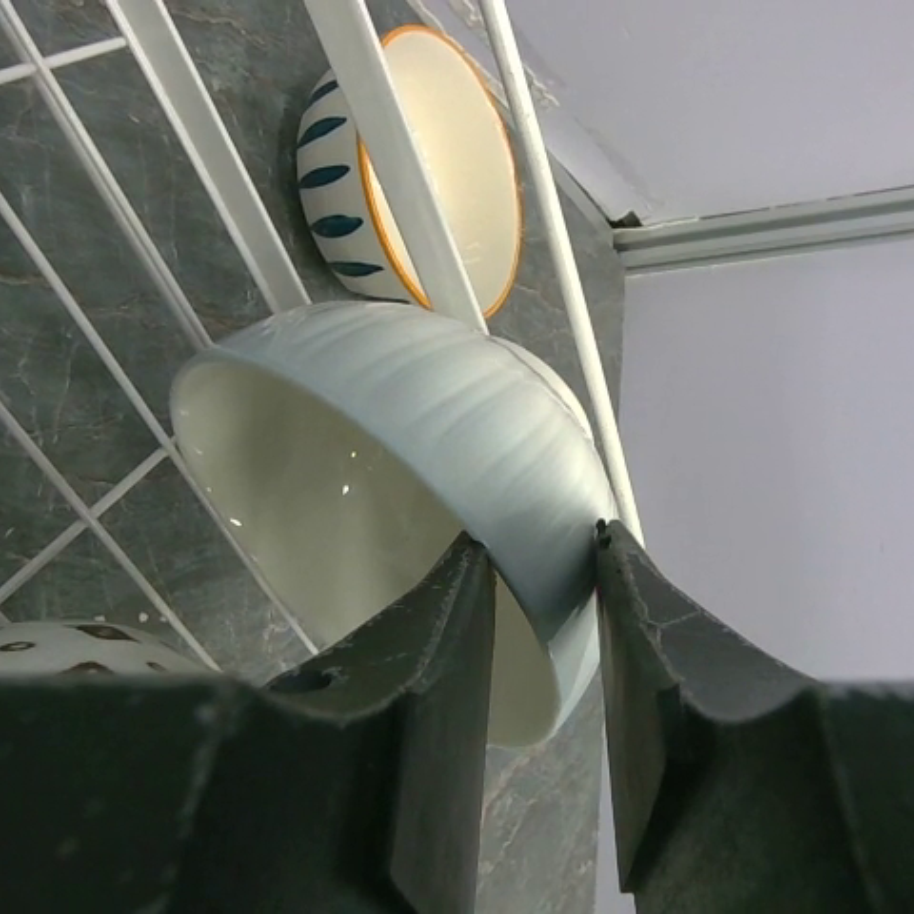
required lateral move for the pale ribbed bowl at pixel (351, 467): left
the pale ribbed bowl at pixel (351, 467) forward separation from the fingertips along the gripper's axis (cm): 4.6
